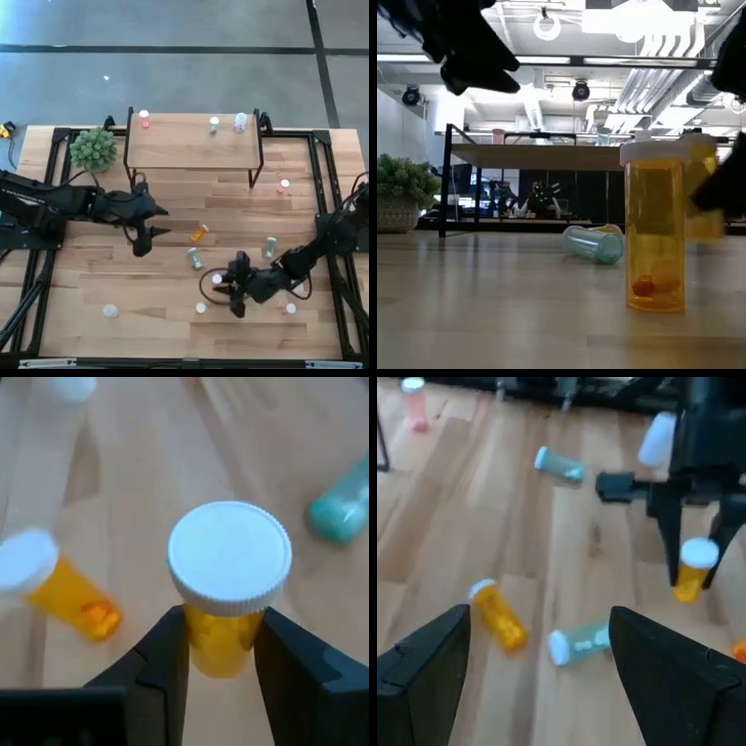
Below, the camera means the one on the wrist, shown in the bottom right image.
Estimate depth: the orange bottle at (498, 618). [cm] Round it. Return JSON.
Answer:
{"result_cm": 29}
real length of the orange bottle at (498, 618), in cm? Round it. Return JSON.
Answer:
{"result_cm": 7}
